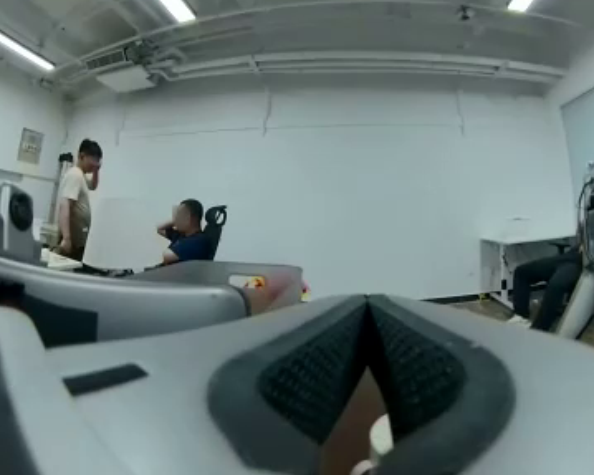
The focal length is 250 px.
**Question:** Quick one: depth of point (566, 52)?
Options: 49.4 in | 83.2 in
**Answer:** 49.4 in

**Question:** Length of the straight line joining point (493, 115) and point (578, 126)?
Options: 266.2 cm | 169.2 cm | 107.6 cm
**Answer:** 107.6 cm

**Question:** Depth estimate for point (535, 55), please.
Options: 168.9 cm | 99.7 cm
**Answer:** 168.9 cm

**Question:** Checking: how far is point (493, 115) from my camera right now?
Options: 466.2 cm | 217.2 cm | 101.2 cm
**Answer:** 217.2 cm

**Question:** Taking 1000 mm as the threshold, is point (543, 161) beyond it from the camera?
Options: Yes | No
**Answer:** Yes

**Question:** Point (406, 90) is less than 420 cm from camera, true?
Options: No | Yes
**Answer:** Yes

